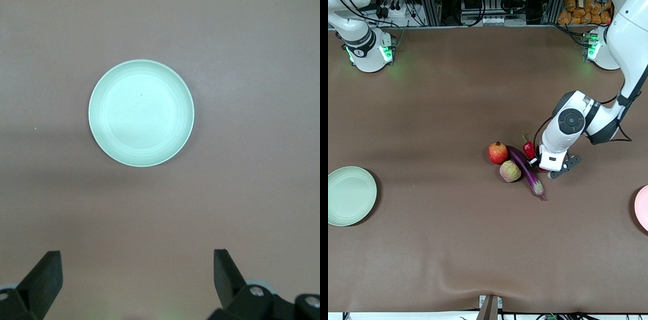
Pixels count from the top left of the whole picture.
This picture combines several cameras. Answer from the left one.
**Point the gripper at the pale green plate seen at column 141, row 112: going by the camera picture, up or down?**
up

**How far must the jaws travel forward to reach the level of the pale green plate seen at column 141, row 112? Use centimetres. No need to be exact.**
42

